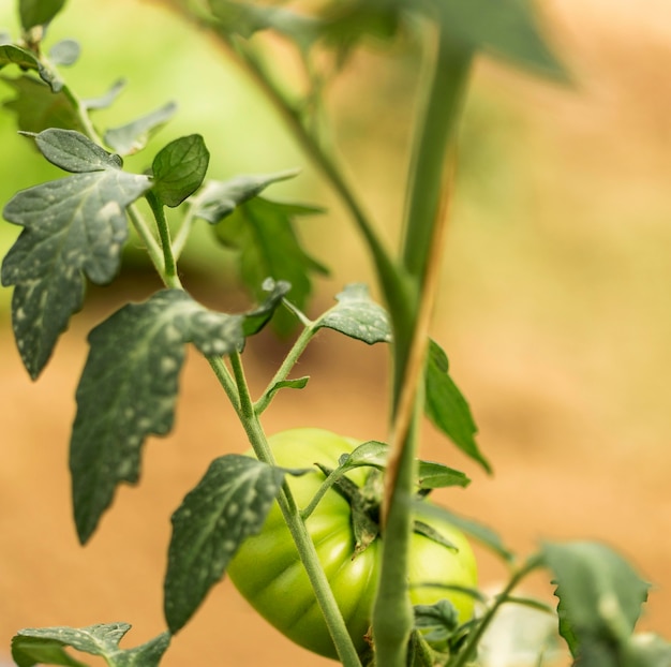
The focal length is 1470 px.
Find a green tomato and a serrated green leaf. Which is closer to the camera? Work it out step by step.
Green tomato: pixel (336, 550), depth ≈ 49.5 cm
Serrated green leaf: pixel (134, 390), depth ≈ 37.3 cm
Comparison: 37.3 < 49.5
Answer: serrated green leaf
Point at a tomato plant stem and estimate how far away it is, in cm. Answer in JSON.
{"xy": [164, 240], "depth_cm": 43.4}
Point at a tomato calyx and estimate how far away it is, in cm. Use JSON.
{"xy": [372, 510], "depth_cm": 51.1}
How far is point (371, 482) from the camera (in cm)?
51.5
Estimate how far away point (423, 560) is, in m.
0.490
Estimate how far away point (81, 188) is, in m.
0.413
